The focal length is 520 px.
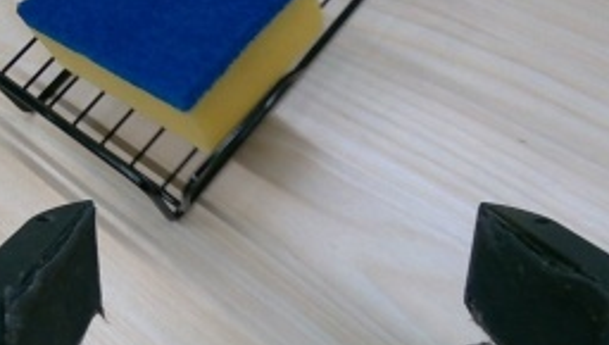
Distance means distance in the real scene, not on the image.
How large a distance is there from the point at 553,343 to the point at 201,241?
0.557ft

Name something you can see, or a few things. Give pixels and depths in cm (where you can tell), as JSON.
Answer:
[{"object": "blue-topped yellow sponge", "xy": [179, 15], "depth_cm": 19.4}, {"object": "black wire basket", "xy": [91, 122]}]

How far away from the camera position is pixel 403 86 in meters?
0.257

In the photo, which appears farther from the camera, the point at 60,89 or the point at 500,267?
the point at 60,89

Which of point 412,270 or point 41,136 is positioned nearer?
point 412,270

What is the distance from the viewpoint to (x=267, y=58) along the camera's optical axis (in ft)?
0.652

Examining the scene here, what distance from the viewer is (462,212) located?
229 millimetres

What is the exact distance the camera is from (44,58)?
0.898 ft

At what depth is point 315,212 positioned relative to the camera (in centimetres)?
23.0

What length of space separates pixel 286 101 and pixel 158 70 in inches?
3.31

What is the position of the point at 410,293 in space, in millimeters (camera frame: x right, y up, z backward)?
(42, -49, -214)

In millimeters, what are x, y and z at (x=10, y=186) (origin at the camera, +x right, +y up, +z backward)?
(-146, -7, -241)

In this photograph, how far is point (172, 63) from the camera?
18.5 centimetres

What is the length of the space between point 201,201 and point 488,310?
0.535 feet

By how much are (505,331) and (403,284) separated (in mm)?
130

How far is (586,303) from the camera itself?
0.233 ft

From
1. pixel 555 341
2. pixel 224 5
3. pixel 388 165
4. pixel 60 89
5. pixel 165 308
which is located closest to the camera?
pixel 555 341

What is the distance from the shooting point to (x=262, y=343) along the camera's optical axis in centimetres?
20.7
